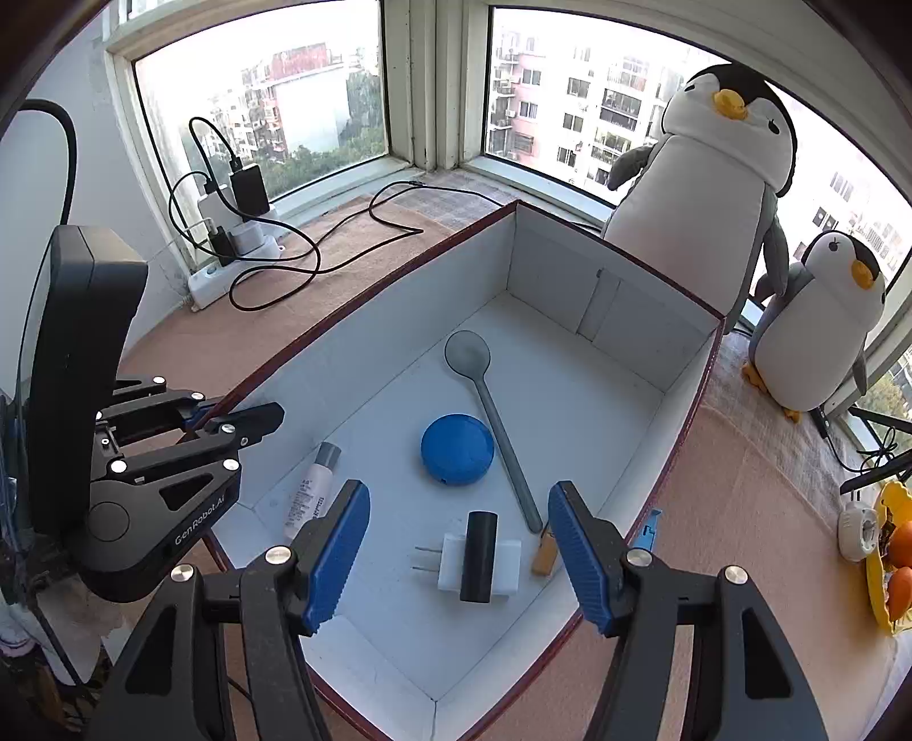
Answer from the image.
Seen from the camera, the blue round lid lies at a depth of 9.3 inches.
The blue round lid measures 1.9 inches across.
